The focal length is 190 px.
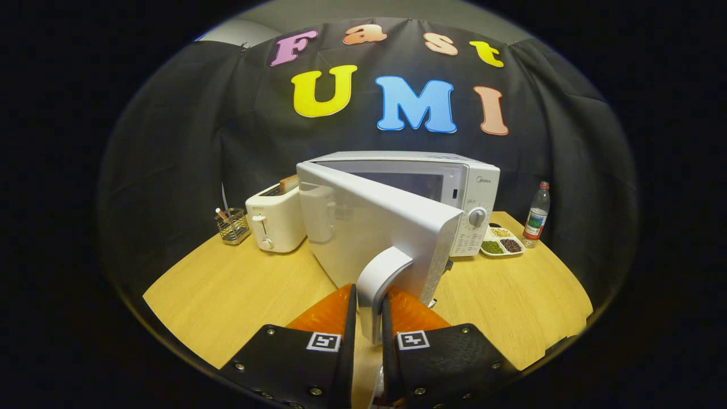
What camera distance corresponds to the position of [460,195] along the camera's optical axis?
31.4 cm

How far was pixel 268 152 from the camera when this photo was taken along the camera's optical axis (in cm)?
74.7

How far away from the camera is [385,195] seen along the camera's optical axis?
140 millimetres

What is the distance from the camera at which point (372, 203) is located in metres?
0.144

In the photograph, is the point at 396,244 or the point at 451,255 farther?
the point at 451,255

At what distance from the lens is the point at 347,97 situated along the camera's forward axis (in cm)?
64.1

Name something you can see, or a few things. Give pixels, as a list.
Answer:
- half-open microwave [431,187]

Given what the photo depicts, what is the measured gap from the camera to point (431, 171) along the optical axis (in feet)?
1.009

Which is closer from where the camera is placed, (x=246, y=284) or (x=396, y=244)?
(x=396, y=244)

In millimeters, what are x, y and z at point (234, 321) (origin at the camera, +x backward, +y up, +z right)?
(-217, -237, -255)

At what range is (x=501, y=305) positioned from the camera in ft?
0.753

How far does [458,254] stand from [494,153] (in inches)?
23.35

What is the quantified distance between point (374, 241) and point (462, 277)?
280 millimetres

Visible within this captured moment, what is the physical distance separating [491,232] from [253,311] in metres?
0.639

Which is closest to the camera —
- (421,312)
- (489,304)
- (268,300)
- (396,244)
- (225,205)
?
(421,312)

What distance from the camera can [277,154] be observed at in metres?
0.754

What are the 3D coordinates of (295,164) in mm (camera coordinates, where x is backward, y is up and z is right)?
(-774, 247, -333)

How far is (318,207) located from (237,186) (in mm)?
845
